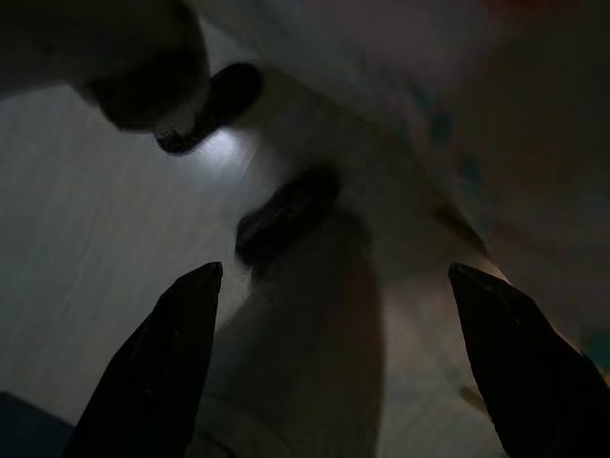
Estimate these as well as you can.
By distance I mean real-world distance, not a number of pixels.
The segment joining pixel [166, 191] and pixel [136, 210] has a length of 5.8 centimeters.
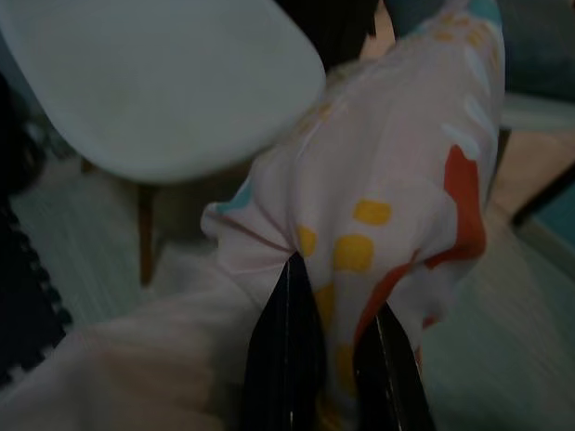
The segment joining pixel [388, 223] and pixel [342, 375] has a length of 3.3 centimeters.
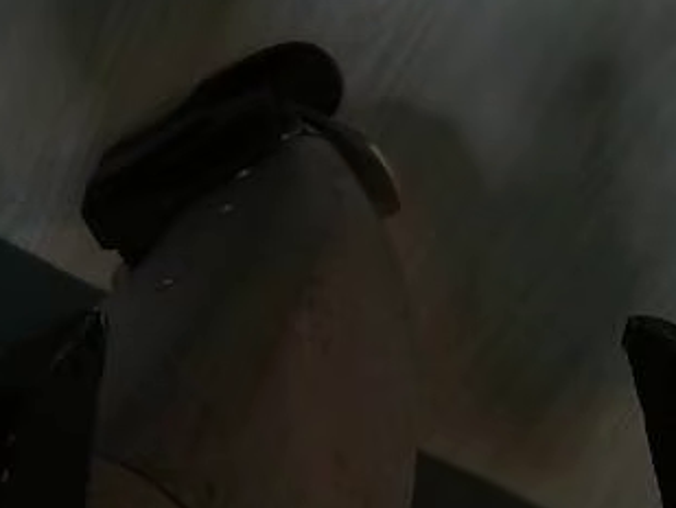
The segment joining pixel [550, 474] and pixel [609, 272] has a length of 14.8 centimeters.
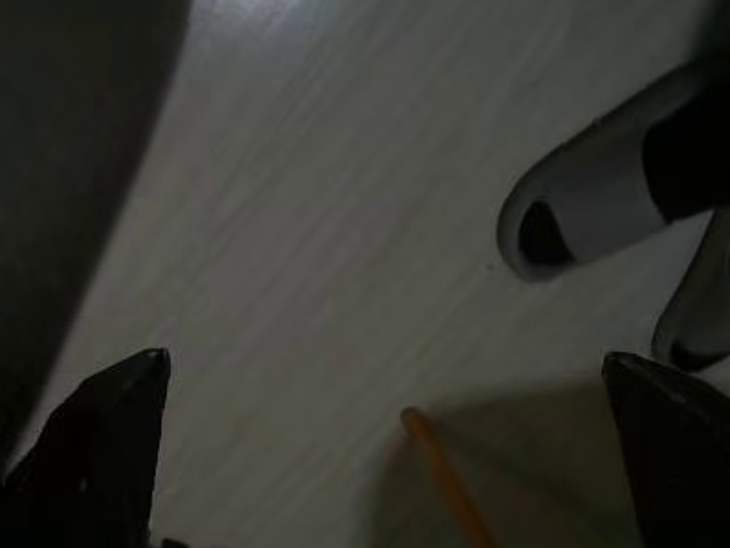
The segment joining pixel [439, 138] and pixel [437, 347] has a length of 20.8 centimeters.
